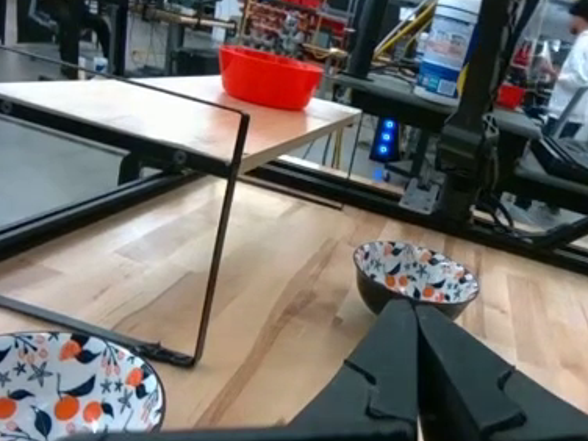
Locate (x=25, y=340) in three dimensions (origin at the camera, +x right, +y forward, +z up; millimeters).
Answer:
(-160, 330, -73)

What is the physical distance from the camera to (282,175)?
1.064 metres

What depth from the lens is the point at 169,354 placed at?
0.459m

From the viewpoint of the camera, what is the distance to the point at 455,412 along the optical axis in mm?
67

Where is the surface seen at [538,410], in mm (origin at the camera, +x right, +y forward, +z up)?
(30, 58, -24)

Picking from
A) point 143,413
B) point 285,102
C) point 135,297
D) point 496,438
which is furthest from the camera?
point 285,102

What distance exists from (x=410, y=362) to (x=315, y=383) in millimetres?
412

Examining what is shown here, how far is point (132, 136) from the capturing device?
40.0cm

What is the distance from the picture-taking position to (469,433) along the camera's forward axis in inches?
2.41

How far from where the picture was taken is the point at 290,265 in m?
0.686

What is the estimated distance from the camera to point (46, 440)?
32.9 centimetres

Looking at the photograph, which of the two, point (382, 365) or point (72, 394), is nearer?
point (382, 365)

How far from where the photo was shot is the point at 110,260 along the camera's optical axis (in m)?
0.610

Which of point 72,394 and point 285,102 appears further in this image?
point 285,102

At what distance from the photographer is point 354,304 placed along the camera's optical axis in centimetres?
61.7

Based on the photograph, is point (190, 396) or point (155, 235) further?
point (155, 235)

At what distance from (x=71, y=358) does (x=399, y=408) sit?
12.67 inches

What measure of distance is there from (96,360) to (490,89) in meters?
0.554

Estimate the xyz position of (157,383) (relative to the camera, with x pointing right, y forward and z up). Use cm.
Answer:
(-7.8, 30.6, -9.5)

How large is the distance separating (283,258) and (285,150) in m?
0.188

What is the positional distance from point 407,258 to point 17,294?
0.377m

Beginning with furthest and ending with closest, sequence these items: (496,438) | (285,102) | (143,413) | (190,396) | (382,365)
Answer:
1. (285,102)
2. (190,396)
3. (143,413)
4. (382,365)
5. (496,438)

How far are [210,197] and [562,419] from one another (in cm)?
81.3
